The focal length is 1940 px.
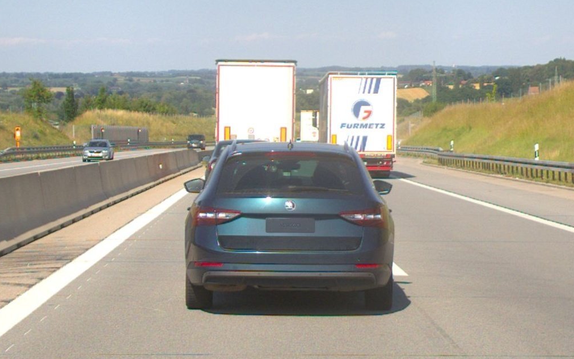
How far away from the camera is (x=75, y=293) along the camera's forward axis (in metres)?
18.2

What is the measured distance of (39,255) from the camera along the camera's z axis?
81.2 ft

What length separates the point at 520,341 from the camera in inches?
564

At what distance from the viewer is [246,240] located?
14.6 meters

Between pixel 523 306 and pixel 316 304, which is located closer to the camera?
pixel 316 304

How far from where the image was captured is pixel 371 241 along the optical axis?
48.0 ft

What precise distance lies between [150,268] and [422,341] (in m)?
7.90

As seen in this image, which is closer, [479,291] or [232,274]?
[232,274]

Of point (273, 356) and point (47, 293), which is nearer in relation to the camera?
point (273, 356)

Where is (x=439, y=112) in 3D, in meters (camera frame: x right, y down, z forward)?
(5.62, -2.44, 71.48)

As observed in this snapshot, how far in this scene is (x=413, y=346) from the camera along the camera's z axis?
14.0 meters

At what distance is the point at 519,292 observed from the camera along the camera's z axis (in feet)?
61.5

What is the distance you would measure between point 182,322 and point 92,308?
1382 millimetres

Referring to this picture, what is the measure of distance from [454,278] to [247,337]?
662 cm

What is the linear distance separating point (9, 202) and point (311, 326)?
11.9 metres

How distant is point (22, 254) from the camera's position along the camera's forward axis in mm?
24792

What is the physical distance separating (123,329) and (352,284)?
6.06ft

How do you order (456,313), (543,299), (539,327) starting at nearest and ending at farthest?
(539,327)
(456,313)
(543,299)

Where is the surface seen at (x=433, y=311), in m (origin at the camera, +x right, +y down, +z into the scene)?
(1.26, 1.13, 16.77)

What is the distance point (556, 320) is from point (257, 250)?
2.90 meters

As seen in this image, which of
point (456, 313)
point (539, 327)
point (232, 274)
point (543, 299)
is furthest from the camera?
point (543, 299)

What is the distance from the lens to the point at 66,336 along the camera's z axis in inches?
568

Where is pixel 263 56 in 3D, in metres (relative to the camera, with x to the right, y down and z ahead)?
(-0.75, -3.86, 61.56)
